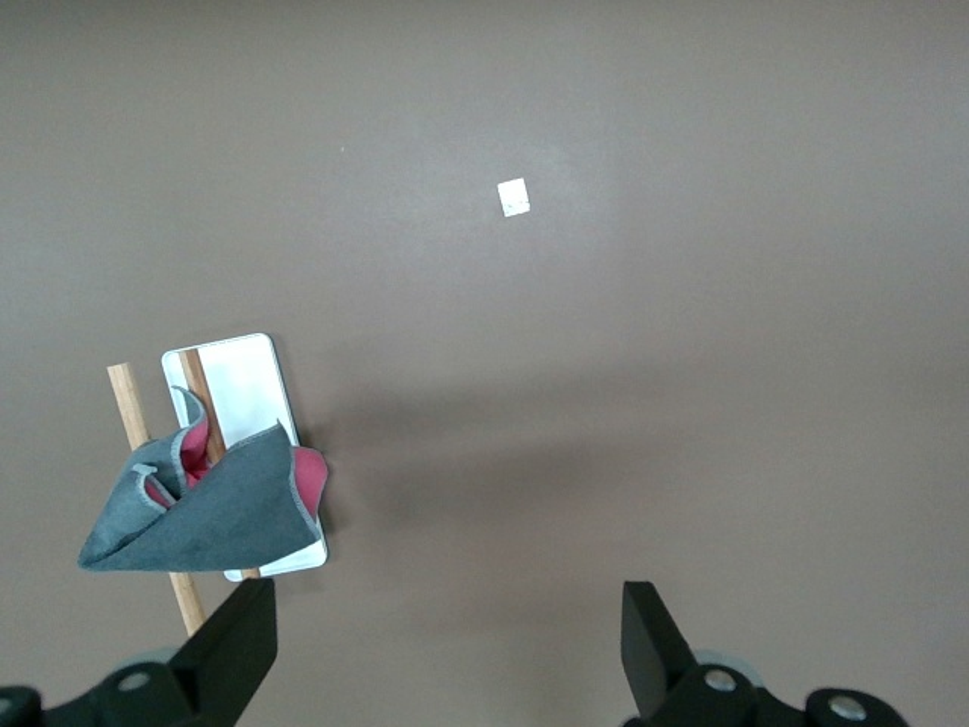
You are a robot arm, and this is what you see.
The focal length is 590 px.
Suppose a robot must pull the grey cloth at (244, 518), not push it, so it lines up with the image centre. Which side of the grey cloth at (244, 518) should the gripper hold, right or left?
Answer: Right.
If an object sitting exactly at the photo's centre swapped places with the grey cloth at (244, 518), which way would that object move, right or left?
Answer: Left.
